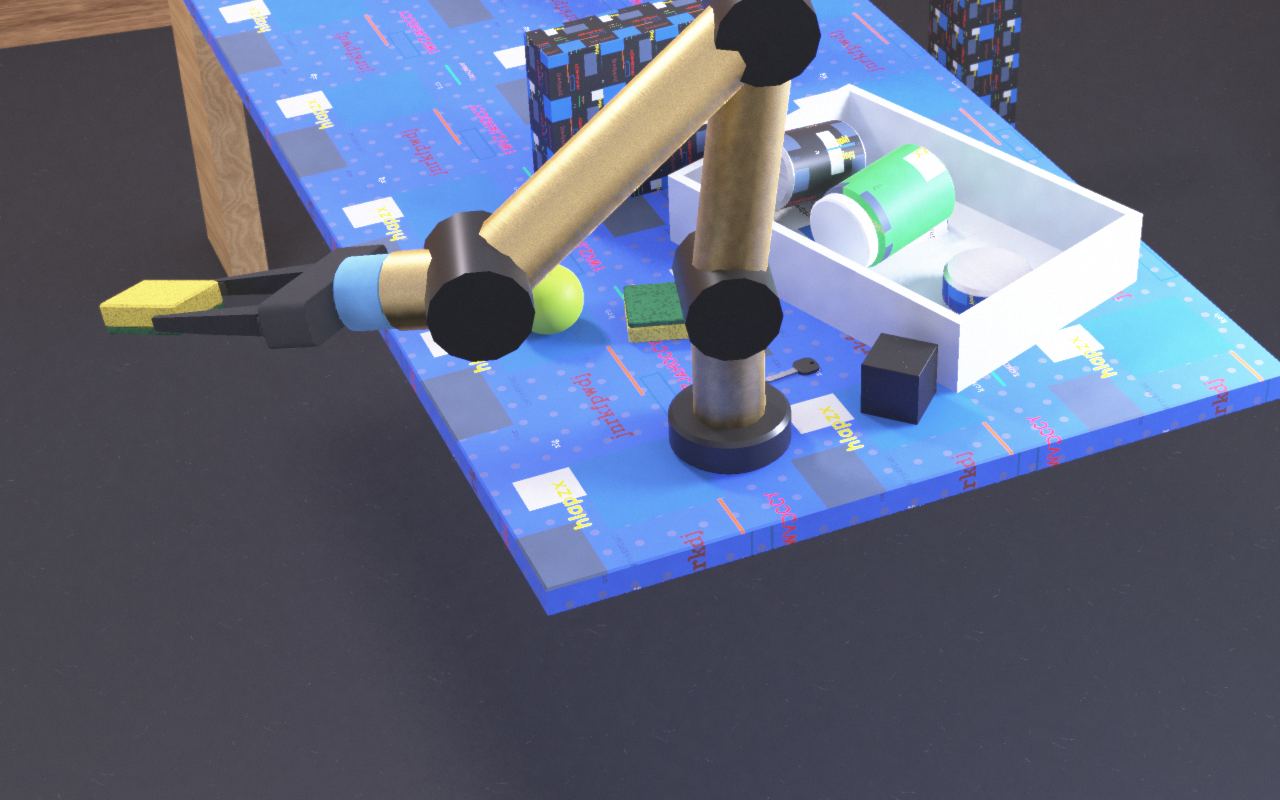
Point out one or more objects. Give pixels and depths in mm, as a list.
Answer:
- jar [884, 206]: 2273 mm
- can [817, 161]: 2345 mm

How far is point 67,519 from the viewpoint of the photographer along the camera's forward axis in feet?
11.29

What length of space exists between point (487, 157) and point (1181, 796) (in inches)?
45.42

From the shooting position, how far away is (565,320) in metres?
2.26

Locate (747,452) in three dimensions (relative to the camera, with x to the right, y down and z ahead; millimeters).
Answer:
(93, 45, 2082)

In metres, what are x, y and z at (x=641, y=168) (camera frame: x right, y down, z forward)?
(0.001, -0.179, 1.865)

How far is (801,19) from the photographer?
1.86 m

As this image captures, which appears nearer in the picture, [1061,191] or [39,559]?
[1061,191]

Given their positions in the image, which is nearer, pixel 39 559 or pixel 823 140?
pixel 823 140

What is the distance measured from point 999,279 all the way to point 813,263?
0.18 m

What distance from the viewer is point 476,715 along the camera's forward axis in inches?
121.09

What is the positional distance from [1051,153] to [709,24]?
2400mm

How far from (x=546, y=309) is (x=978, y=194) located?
478 millimetres

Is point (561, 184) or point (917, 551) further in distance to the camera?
point (917, 551)

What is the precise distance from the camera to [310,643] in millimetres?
3202

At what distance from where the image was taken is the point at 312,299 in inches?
73.64

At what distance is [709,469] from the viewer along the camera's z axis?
209.5cm

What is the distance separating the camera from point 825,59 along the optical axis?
271.8 cm
